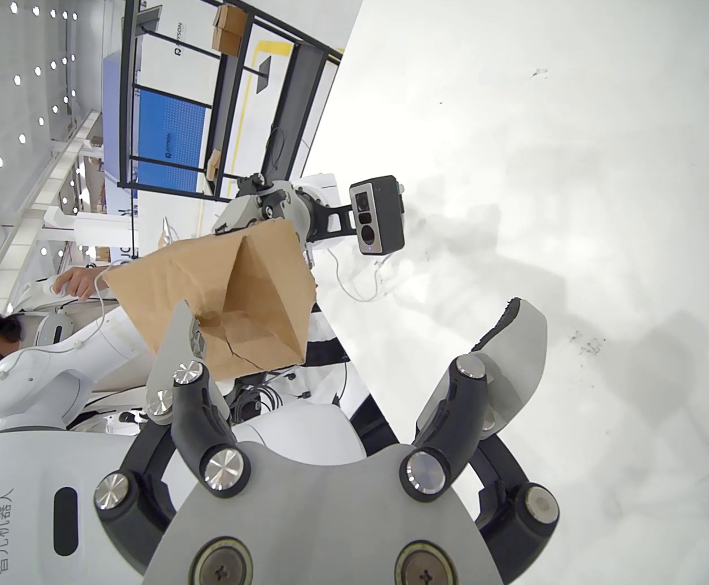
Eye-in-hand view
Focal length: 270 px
farther target (the spot at pixel <296, 105>, the carton near <234, 282>): spot at pixel <296, 105>
the spot at pixel <537, 348> range from camera (millimetres): 80
additional distance the spot at pixel <307, 7> beyond the spot at pixel <409, 231> (millimetres): 1272
camera-to-spot at pixel <132, 311> distance (millimetres): 140
the spot at pixel <92, 354> distance from lens (millimetres): 396
